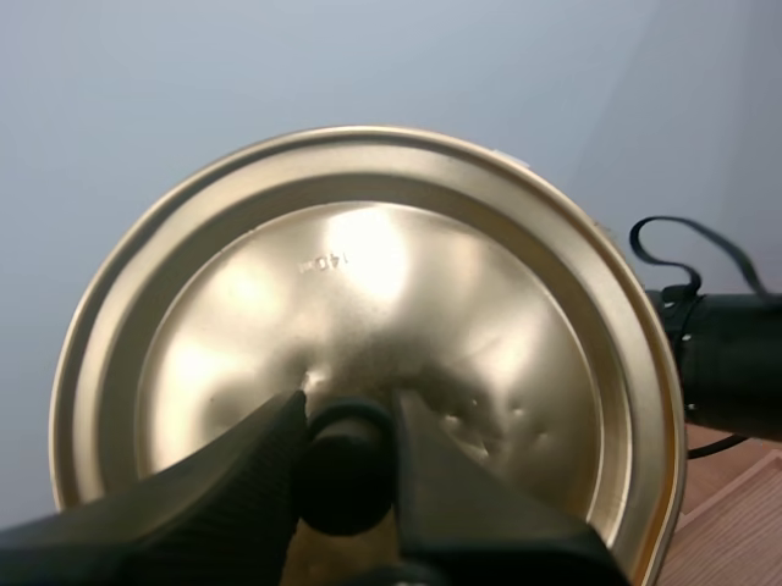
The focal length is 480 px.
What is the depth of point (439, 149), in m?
0.12
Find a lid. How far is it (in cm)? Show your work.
Location: (368, 261)
Endpoints: (83, 297), (675, 376)
Apparent span = sqrt((675 - 83)^2 + (376 - 297)^2) = 597 px
True span ≈ 15.8 cm
Depth = focal length * true span / apparent span = 480 * 15.8 / 597 = 12.7 cm
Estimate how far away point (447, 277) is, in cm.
13.4
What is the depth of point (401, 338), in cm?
13.5
